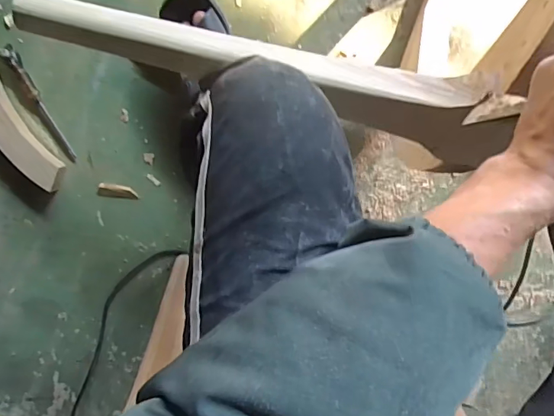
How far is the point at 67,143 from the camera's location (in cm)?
81.3

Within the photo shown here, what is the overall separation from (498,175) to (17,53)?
80.0 centimetres

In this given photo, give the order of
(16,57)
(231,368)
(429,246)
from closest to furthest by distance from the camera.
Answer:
(231,368), (429,246), (16,57)

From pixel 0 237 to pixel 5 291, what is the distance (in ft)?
0.329

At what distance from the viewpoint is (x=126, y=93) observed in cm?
81.3

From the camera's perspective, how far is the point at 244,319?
0.813ft

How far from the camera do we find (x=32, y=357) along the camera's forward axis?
2.864ft

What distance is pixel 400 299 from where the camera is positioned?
0.755 feet

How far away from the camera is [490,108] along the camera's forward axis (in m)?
0.386

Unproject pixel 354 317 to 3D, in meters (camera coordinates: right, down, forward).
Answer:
(0.037, 0.052, 0.225)

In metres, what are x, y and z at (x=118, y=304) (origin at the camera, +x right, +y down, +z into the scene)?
(-0.298, 0.181, 0.871)

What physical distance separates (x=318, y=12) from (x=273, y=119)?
0.579 metres

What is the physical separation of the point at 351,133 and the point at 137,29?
1.618ft

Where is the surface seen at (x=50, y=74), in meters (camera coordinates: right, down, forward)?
(-0.393, -0.230, 0.795)

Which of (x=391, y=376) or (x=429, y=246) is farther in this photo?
(x=429, y=246)

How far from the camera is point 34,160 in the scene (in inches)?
31.57

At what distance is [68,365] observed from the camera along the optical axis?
88.2cm

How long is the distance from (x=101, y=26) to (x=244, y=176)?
0.218 metres

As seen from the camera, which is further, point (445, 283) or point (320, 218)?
point (320, 218)

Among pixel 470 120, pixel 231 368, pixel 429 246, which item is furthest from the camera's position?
pixel 470 120

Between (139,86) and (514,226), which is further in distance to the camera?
(139,86)

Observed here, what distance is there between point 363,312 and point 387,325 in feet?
0.042

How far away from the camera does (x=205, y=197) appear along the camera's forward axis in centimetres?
32.0
